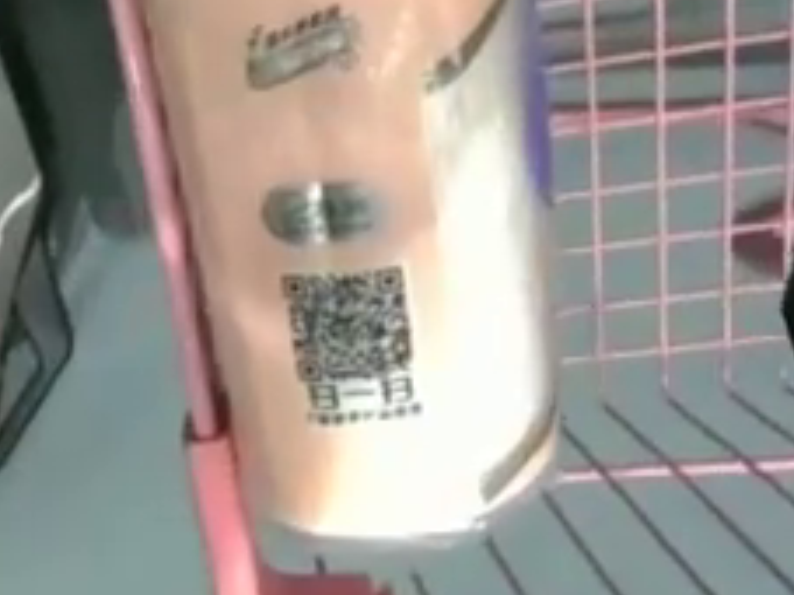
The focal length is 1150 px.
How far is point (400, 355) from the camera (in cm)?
25.6
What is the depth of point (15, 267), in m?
0.85
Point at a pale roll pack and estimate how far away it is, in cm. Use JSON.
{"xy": [344, 110], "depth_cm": 23.4}
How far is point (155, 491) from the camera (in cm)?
109.4
